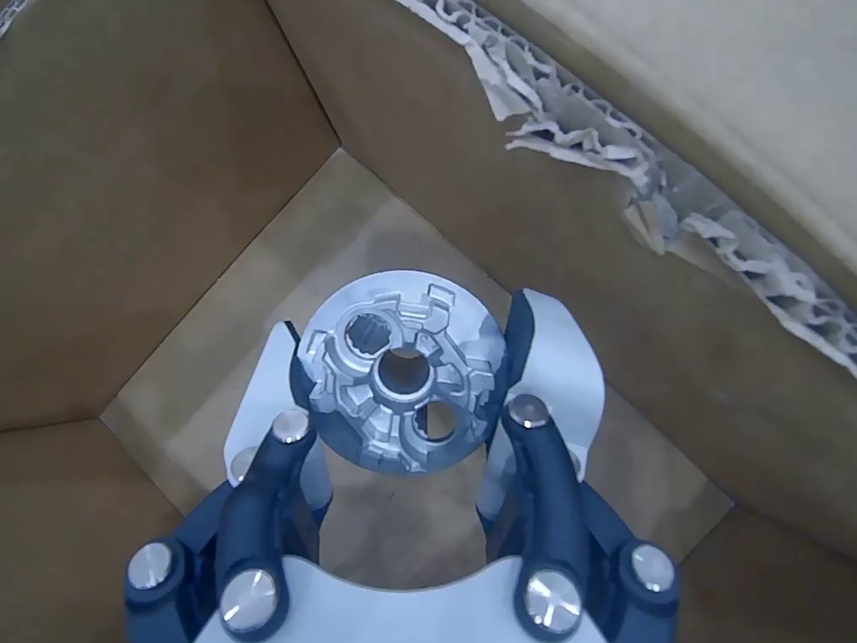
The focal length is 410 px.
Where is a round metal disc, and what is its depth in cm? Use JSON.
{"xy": [403, 400], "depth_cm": 10.2}
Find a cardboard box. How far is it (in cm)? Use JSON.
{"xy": [131, 181], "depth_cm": 15.0}
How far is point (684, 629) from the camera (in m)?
0.17
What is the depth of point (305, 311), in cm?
23.2
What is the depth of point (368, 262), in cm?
23.3
